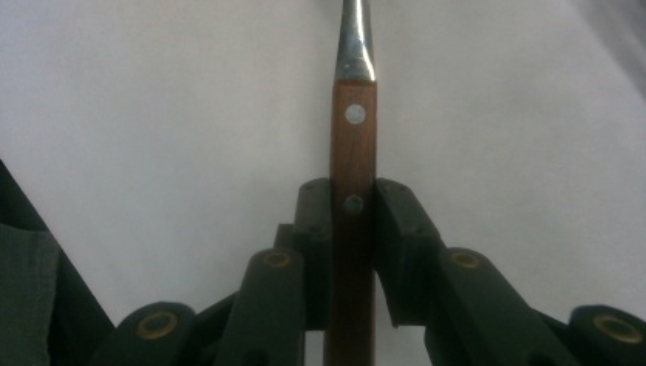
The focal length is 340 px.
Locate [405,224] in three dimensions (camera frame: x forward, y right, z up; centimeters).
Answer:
(7.2, 1.8, -0.9)

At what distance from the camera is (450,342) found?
61mm

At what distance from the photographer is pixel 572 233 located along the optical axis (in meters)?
0.128

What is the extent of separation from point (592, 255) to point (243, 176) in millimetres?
137

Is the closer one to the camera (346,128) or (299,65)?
(346,128)

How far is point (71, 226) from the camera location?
130mm

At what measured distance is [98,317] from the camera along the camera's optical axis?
0.131 m

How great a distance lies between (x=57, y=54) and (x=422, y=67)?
0.468 ft

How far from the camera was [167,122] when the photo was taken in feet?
0.427

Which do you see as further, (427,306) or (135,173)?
(135,173)

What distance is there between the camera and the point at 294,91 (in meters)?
0.130

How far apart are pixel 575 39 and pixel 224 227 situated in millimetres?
155

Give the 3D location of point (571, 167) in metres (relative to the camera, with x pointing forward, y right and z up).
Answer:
(0.129, 0.096, 0.006)

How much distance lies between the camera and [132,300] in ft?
0.425

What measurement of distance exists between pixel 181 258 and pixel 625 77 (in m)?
0.185

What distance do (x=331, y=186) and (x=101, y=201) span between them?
0.098 metres

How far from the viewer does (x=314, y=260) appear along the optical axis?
6.8cm

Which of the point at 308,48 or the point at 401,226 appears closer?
the point at 401,226

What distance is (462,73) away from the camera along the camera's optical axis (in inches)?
5.11

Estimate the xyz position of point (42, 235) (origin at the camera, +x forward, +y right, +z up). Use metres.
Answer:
(0.130, -0.110, -0.021)

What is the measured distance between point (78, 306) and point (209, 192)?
0.071m
